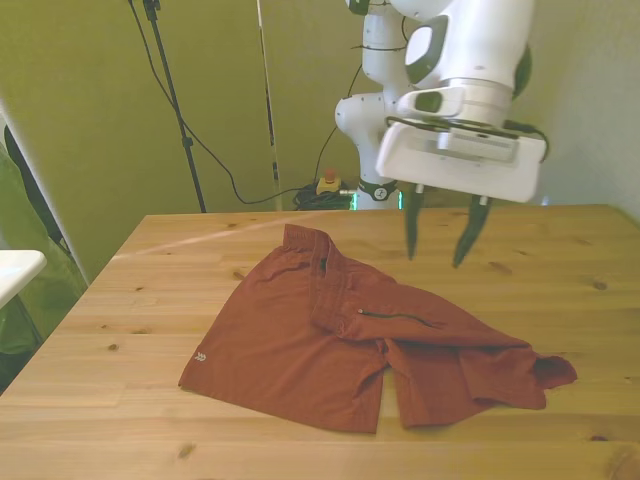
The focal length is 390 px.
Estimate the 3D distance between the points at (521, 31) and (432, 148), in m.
0.154
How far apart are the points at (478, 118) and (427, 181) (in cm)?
9.0
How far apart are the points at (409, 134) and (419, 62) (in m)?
0.105
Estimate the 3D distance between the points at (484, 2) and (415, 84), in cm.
13.4
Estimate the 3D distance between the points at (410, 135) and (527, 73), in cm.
20.9
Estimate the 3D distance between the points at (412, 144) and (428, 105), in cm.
4.8
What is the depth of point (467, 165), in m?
0.479
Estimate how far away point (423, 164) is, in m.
0.481
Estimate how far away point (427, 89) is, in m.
0.545
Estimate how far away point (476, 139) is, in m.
0.462
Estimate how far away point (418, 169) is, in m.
0.482
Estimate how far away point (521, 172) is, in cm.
47.9
